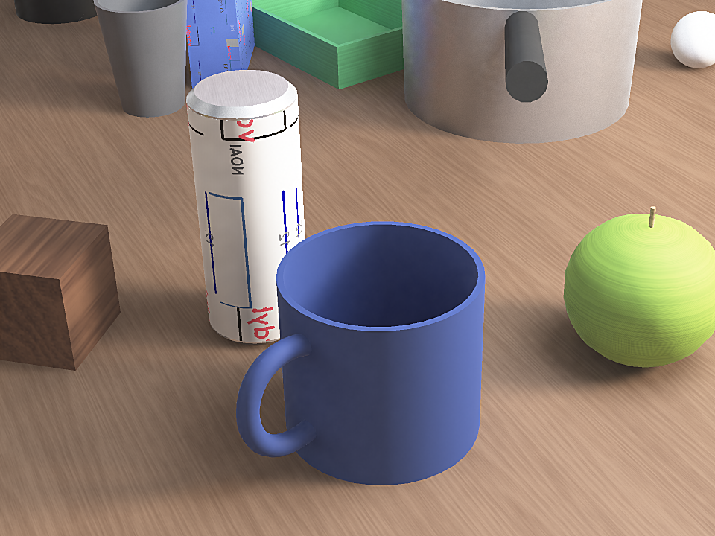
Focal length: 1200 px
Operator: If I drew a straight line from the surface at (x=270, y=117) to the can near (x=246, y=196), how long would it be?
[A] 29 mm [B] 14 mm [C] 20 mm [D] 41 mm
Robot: D
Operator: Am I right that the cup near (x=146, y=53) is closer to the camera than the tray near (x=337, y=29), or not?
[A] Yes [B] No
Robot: A
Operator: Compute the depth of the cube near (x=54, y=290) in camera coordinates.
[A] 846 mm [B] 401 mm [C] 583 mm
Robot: C
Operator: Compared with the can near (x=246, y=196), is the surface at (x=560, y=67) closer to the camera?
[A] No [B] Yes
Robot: A
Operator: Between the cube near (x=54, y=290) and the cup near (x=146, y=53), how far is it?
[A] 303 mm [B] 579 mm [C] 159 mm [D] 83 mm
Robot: A
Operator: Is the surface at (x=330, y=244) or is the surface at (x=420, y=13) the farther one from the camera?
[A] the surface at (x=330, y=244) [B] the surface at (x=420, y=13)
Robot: B
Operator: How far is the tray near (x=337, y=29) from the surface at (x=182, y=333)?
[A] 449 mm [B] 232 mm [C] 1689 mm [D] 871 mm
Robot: A
